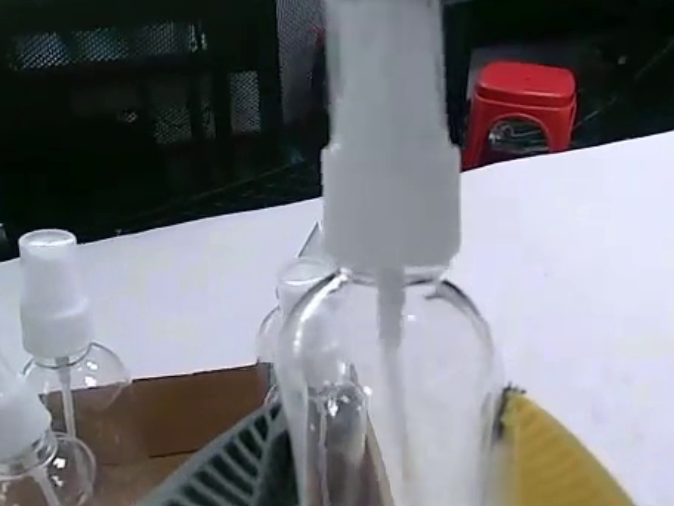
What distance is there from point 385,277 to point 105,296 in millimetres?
355

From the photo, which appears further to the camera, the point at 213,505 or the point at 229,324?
the point at 229,324

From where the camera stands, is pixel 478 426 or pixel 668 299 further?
pixel 668 299

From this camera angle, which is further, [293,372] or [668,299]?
[668,299]

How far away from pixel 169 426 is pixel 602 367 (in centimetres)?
22.8

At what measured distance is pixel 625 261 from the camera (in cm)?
43.3

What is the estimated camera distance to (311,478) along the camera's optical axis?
0.369ft

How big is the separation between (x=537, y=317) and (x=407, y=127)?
31.3 centimetres

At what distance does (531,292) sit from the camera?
1.321 feet

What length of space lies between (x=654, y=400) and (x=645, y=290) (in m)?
0.089

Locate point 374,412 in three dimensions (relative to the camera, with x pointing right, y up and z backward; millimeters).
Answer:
(6, -26, -107)

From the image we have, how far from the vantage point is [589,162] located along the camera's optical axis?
0.534m

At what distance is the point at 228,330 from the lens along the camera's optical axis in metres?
0.403

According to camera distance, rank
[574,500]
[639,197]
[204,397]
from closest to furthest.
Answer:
1. [574,500]
2. [204,397]
3. [639,197]

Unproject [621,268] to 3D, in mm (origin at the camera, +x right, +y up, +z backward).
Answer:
(184, -10, -427)

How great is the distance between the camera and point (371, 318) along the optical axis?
0.105 metres

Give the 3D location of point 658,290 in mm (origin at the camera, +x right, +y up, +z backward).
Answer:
(201, -24, -413)

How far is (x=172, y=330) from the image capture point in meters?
0.401

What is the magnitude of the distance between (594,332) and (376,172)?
0.321m

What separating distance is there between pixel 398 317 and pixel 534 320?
0.300 m

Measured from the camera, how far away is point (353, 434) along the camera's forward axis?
108 mm

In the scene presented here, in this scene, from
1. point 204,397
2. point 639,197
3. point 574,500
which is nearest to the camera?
point 574,500

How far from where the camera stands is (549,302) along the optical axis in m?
0.397
